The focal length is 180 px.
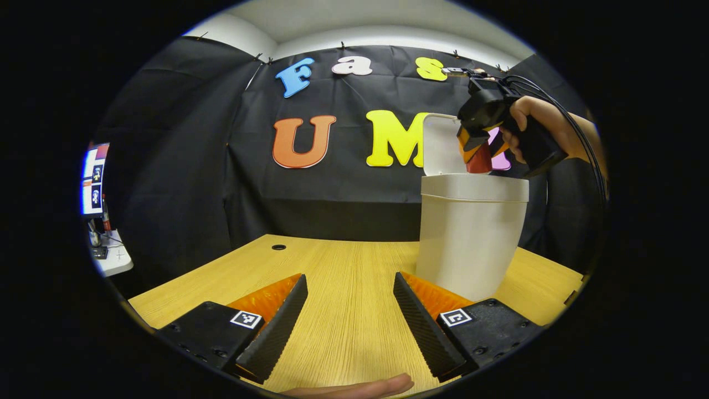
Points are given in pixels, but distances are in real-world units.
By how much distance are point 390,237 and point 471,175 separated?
1.741 ft

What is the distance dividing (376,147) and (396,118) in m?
0.19

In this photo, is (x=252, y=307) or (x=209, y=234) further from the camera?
(x=209, y=234)

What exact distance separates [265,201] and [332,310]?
1.947 feet

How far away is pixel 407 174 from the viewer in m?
0.69

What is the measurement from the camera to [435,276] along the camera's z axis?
0.857 ft

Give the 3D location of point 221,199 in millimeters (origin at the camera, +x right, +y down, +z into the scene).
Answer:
(-596, -25, 650)

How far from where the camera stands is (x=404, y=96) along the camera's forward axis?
0.68 metres

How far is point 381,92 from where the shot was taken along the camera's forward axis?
0.69 m

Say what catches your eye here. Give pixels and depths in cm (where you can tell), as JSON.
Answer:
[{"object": "white garbage bin", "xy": [471, 233], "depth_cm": 21.7}, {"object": "lit screen", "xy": [94, 177]}, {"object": "wooden table", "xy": [343, 321], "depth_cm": 22.9}, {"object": "red pop can", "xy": [479, 162]}]

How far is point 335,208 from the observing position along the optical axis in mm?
690

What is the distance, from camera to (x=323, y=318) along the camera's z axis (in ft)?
0.77

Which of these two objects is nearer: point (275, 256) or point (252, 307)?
point (252, 307)

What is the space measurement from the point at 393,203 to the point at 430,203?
372mm

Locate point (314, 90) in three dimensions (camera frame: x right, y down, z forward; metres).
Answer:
(-0.191, -0.646, 0.703)

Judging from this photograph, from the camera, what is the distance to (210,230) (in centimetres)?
58.9

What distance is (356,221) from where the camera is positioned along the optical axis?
693 mm

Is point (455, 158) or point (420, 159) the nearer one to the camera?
point (455, 158)
